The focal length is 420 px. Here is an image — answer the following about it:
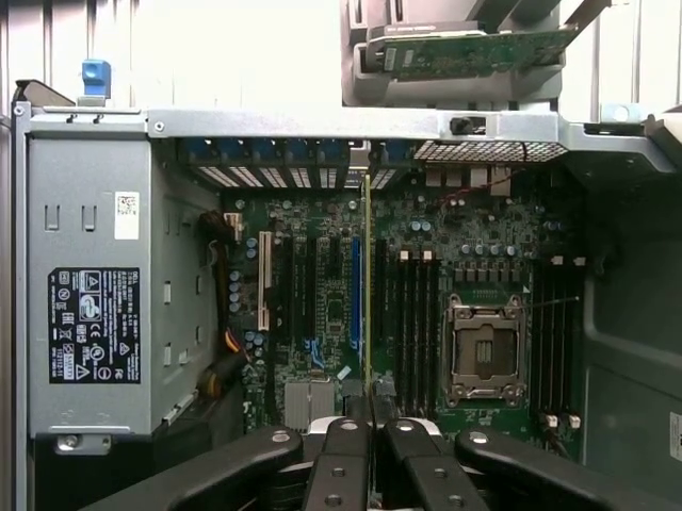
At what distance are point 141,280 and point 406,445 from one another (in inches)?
7.24

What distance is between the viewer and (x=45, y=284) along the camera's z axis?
8.93 inches

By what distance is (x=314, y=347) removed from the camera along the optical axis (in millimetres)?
366

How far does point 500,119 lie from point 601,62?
0.26m

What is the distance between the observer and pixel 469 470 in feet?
0.32

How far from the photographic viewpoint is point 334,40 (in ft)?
1.27

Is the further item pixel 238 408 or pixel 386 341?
pixel 386 341

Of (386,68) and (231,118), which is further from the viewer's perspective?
(386,68)

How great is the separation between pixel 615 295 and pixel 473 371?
0.439 ft

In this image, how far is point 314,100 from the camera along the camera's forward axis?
15.25 inches

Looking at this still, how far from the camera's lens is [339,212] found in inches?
14.82

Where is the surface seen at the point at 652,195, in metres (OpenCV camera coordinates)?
(0.225, -0.047, 0.298)

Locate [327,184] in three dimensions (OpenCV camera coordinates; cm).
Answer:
(-1.0, -6.3, 34.9)

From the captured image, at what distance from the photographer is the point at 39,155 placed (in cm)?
22.5

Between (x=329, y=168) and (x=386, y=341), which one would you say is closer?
(x=329, y=168)

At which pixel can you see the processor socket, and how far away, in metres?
[485, 350], 0.378 metres

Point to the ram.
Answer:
(369, 289)

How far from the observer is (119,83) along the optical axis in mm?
385

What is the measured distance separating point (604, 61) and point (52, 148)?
0.47 m
